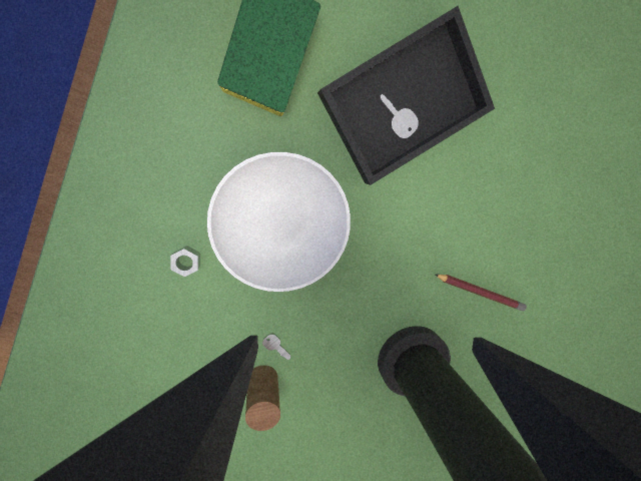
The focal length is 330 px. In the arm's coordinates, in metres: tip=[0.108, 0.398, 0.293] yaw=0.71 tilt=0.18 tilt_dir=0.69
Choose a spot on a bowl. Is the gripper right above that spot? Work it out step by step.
Bowl: at (278, 221)
Going straight down, the gripper lands at: (296, 216)
Error right in the picture ~ -0.018 m
Error up in the picture ~ -0.006 m
Picture right, in the arm's axes = (cos(yaw), sin(yaw)) = (cos(0.71), sin(0.71)) = (0.758, 0.652)
Picture up, in the arm's axes = (-sin(yaw), cos(yaw)) = (-0.652, 0.758)
Move = error right * picture right + error up * picture up = -0.018 * (0.758, 0.652) + (-0.006) * (-0.652, 0.758) = (-0.010, -0.016) m
Goal = tip + move = (0.108, 0.398) + (-0.010, -0.016) = (0.098, 0.382) m
Distance to move = sqrt((-0.010)**2 + (-0.016)**2) = 0.019 m
Lined up (within 0.02 m)? 0.019 < 0.02, so yes
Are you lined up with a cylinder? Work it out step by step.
Cylinder: at (262, 399)
Going straight down, the gripper lands at: (296, 216)
Error right in the picture ~ -0.043 m
Error up in the picture ~ -0.178 m
Picture right, in the arm's axes = (cos(yaw), sin(yaw)) = (cos(0.71), sin(0.71)) = (0.758, 0.652)
Picture up, in the arm's axes = (-sin(yaw), cos(yaw)) = (-0.652, 0.758)
Move = error right * picture right + error up * picture up = -0.043 * (0.758, 0.652) + (-0.178) * (-0.652, 0.758) = (0.083, -0.163) m
Goal = tip + move = (0.108, 0.398) + (0.083, -0.163) = (0.191, 0.235) m
Distance to move = sqrt(0.083**2 + (-0.163)**2) = 0.183 m
Lined up (within 0.02 m)? 0.183 >= 0.02, so no
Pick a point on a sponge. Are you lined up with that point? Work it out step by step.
Sponge: at (267, 51)
Going straight down, the gripper lands at: (296, 216)
Error right in the picture ~ -0.025 m
Error up in the picture ~ 0.147 m
Picture right, in the arm's axes = (cos(yaw), sin(yaw)) = (cos(0.71), sin(0.71)) = (0.758, 0.652)
Picture up, in the arm's axes = (-sin(yaw), cos(yaw)) = (-0.652, 0.758)
Move = error right * picture right + error up * picture up = -0.025 * (0.758, 0.652) + 0.147 * (-0.652, 0.758) = (-0.115, 0.095) m
Goal = tip + move = (0.108, 0.398) + (-0.115, 0.095) = (-0.007, 0.493) m
Distance to move = sqrt((-0.115)**2 + 0.095**2) = 0.149 m
Lined up (within 0.02 m)? 0.149 >= 0.02, so no
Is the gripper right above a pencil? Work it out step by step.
Pencil: at (482, 292)
Going straight down, the gripper lands at: (296, 216)
Error right in the picture ~ 0.228 m
Error up in the picture ~ -0.100 m
Picture right, in the arm's axes = (cos(yaw), sin(yaw)) = (cos(0.71), sin(0.71)) = (0.758, 0.652)
Picture up, in the arm's axes = (-sin(yaw), cos(yaw)) = (-0.652, 0.758)
Move = error right * picture right + error up * picture up = 0.228 * (0.758, 0.652) + (-0.100) * (-0.652, 0.758) = (0.238, 0.073) m
Goal = tip + move = (0.108, 0.398) + (0.238, 0.073) = (0.346, 0.471) m
Distance to move = sqrt(0.238**2 + 0.073**2) = 0.249 m
Lined up (within 0.02 m)? 0.249 >= 0.02, so no
